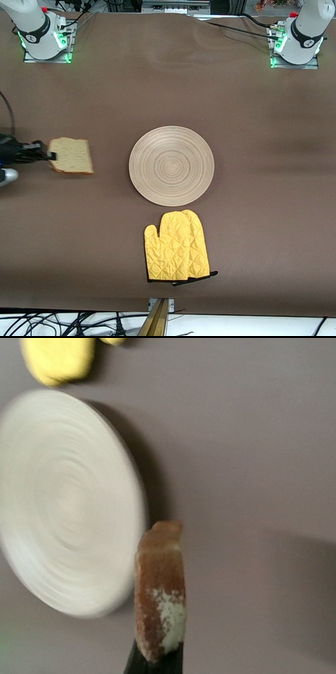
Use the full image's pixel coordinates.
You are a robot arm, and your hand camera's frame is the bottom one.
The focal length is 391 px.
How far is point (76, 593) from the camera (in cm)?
54.1
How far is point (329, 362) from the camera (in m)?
0.338
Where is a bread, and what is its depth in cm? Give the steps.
Pixel: (160, 605)
Edges: (134, 592), (185, 592)
Apparent size = 185 − 134 = 51 px
Real size ≈ 1.9 cm
Distance = focal length × real size ÷ apparent size = 391 × 1.9 ÷ 51 = 14.6 cm
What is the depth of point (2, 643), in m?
0.742
